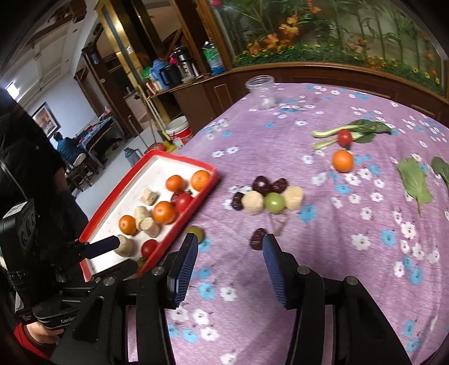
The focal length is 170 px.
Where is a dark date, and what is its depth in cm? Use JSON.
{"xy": [257, 239], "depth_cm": 19.7}
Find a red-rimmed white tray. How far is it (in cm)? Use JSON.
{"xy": [192, 207], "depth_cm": 25.5}
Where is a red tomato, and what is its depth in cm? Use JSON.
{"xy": [345, 137], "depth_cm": 24.3}
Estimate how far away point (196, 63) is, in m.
1.311
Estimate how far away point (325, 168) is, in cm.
24.1
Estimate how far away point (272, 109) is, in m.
0.421
